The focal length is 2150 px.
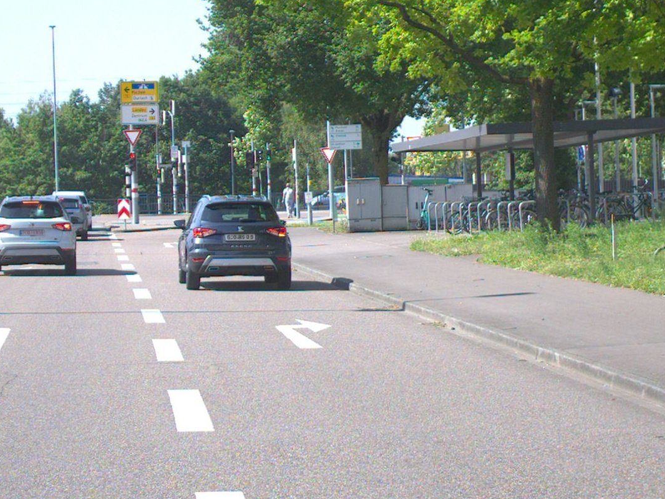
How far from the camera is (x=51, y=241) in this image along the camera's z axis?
4062 centimetres

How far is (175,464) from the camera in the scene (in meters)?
12.4

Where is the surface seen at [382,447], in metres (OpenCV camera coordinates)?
(0.31, 1.20, 13.13)

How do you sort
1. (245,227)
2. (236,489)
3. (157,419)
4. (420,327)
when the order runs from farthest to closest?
1. (245,227)
2. (420,327)
3. (157,419)
4. (236,489)

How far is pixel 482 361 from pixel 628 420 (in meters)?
4.90

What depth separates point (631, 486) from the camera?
11.4m

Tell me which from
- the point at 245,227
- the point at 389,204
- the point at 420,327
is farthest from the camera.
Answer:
the point at 389,204

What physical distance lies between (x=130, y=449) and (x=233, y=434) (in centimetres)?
102

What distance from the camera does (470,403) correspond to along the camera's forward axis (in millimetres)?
15950

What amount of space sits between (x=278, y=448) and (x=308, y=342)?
908 cm

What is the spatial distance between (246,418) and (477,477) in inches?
135

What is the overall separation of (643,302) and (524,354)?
5.71m

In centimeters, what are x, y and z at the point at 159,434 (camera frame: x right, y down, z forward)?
(-112, 119, 1391)

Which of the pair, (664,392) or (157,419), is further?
(664,392)

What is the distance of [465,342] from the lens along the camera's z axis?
867 inches

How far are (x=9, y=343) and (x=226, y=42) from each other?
4898cm

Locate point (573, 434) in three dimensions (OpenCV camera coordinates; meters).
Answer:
(1.54, 1.18, 13.79)

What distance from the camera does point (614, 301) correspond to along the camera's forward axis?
25.9 metres

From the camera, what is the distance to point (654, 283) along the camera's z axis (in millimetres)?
28587

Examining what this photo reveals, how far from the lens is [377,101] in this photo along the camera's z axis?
221 feet

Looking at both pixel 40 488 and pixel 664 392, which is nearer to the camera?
pixel 40 488

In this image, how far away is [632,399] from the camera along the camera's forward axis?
16080 mm
